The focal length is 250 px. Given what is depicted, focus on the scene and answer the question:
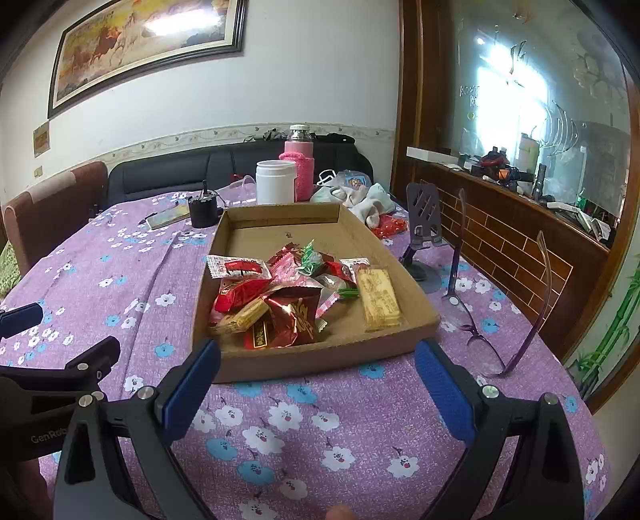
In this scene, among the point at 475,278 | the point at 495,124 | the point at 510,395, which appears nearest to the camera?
the point at 510,395

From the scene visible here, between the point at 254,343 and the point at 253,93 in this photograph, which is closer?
the point at 254,343

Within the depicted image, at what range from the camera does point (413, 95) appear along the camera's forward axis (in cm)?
125.7

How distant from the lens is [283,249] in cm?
32.5

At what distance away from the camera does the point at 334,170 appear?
151.1 cm

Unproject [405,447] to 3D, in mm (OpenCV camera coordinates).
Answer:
(61, 124, 130)

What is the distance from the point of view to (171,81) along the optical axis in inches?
44.40

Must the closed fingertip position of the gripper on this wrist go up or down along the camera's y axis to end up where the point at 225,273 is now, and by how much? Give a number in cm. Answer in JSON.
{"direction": "up", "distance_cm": 3.2}

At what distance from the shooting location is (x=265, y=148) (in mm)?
1404

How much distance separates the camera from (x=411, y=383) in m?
0.178

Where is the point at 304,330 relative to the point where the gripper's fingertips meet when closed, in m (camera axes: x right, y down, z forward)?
(-0.011, 0.009, 0.051)

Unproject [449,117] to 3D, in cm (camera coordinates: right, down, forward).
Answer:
(79.4, -92.0, 112.2)

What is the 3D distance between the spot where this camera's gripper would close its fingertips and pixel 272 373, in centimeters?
7.2

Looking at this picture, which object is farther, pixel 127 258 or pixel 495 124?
pixel 495 124

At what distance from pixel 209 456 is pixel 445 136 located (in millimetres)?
1665

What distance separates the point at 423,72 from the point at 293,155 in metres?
1.229

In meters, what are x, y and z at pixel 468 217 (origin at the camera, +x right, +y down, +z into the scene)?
(0.633, -0.216, 0.880)

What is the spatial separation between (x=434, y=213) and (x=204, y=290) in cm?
28.7

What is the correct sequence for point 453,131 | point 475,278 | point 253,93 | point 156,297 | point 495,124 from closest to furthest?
point 156,297
point 475,278
point 495,124
point 453,131
point 253,93

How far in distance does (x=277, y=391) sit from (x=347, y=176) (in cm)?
118.5

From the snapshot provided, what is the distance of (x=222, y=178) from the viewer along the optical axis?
1342mm

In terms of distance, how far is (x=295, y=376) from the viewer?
18.6 centimetres

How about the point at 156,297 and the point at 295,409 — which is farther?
the point at 156,297

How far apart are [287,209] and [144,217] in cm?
39.5

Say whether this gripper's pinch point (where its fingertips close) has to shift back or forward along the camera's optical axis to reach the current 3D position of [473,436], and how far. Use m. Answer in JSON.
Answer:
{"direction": "back", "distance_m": 0.080}

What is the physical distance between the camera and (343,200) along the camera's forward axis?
19.88 inches

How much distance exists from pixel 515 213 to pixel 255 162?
1.393 meters
